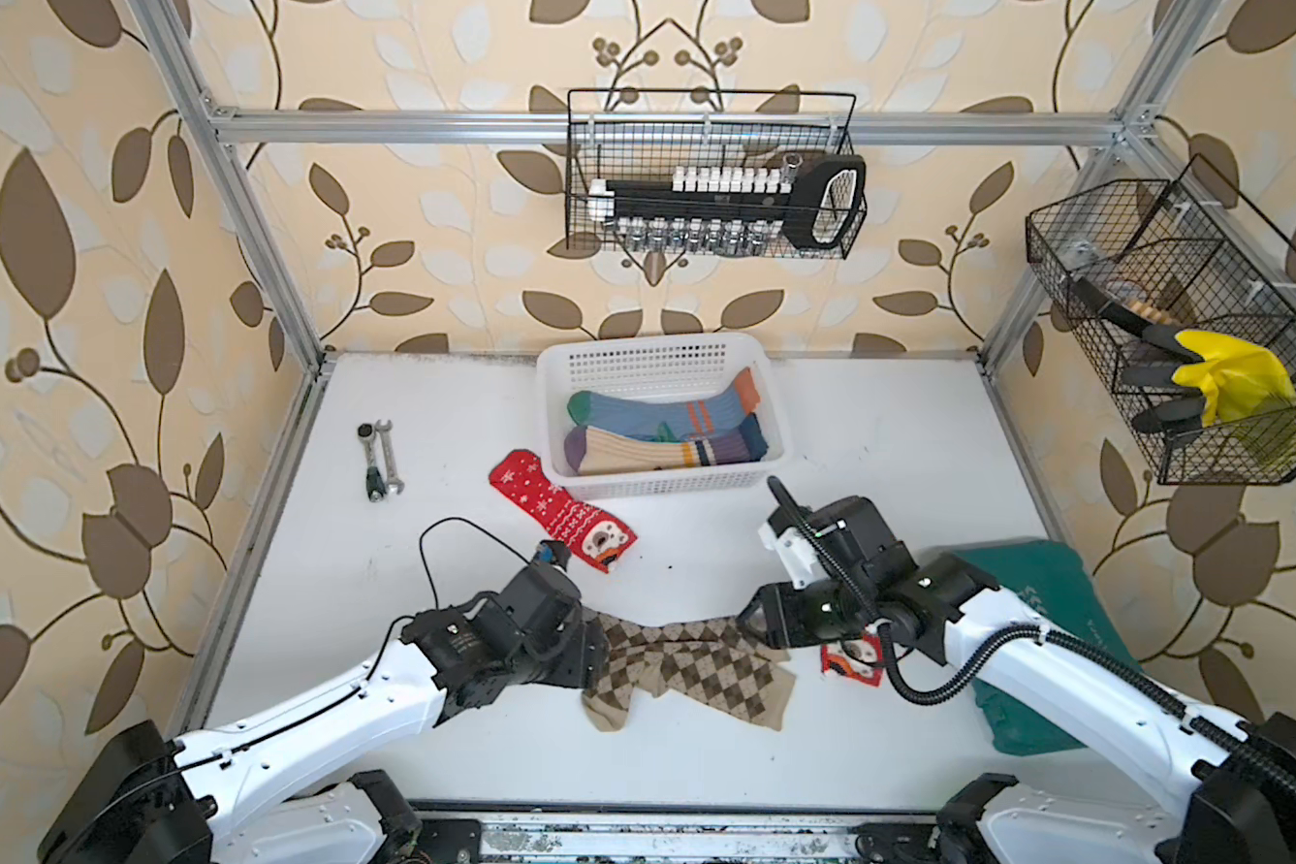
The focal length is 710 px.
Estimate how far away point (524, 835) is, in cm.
77.2
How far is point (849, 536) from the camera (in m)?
0.647
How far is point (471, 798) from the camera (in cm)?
79.4
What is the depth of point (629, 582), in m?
0.978
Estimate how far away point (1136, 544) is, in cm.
93.8
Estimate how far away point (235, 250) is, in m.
1.062
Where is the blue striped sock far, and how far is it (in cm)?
(740, 397), 110.0 cm
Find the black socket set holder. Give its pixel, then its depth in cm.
(821, 198), 85.1 cm
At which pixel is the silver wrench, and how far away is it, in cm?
(383, 429), 113.0 cm
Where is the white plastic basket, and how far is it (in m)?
(617, 416), 1.125 m
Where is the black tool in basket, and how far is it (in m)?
(1182, 410), 0.647 m
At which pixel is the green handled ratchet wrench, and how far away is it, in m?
(377, 488), 1.045 m
